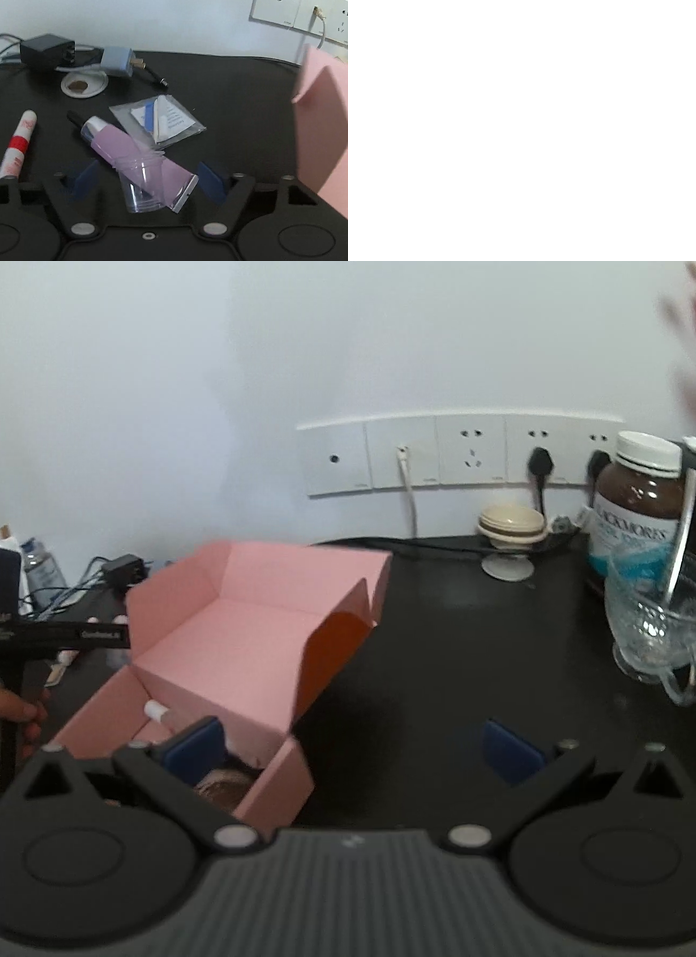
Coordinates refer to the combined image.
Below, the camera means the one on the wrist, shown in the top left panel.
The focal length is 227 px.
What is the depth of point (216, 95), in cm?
26.4
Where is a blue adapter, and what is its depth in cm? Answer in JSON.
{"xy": [118, 60], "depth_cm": 24.8}
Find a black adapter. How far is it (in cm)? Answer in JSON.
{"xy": [46, 50], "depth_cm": 25.0}
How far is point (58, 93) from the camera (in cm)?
24.9
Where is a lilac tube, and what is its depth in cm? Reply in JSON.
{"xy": [114, 144], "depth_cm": 18.0}
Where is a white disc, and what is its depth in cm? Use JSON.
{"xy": [83, 85], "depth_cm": 25.7}
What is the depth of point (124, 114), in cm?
21.5
